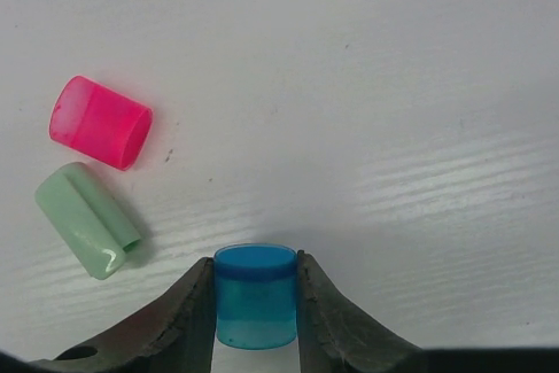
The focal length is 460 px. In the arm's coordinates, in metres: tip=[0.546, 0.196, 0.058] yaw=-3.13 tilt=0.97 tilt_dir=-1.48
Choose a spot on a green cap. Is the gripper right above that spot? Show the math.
Green cap: at (78, 204)
Spot straight below the gripper: (257, 266)
Error right in the image ≈ -0.066 m
Error up in the image ≈ 0.022 m
Image right, in the arm's axes = (cos(yaw), sin(yaw)) = (cos(-3.13), sin(-3.13)) = (-1.000, -0.012)
Image up, in the arm's axes = (-sin(yaw), cos(yaw)) = (0.012, -1.000)
Move = error right × image right + error up × image up = -0.066 × (-1.000, -0.012) + 0.022 × (0.012, -1.000) = (0.066, -0.021) m
Goal = tip + move = (0.546, 0.196) + (0.066, -0.021) = (0.612, 0.175) m
Length of the move = √(0.066² + (-0.021)²) = 0.069 m
Lined up (within 0.02 m)? 0.069 ≥ 0.02, so no
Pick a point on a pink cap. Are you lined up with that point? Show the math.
Pink cap: at (95, 121)
Spot straight below the gripper: (257, 266)
Error right in the image ≈ -0.059 m
Error up in the image ≈ 0.053 m
Image right, in the arm's axes = (cos(yaw), sin(yaw)) = (cos(-3.13), sin(-3.13)) = (-1.000, -0.012)
Image up, in the arm's axes = (-sin(yaw), cos(yaw)) = (0.012, -1.000)
Move = error right × image right + error up × image up = -0.059 × (-1.000, -0.012) + 0.053 × (0.012, -1.000) = (0.060, -0.052) m
Goal = tip + move = (0.546, 0.196) + (0.060, -0.052) = (0.606, 0.144) m
Length of the move = √(0.060² + (-0.052)²) = 0.079 m
Lined up (within 0.02 m)? 0.079 ≥ 0.02, so no
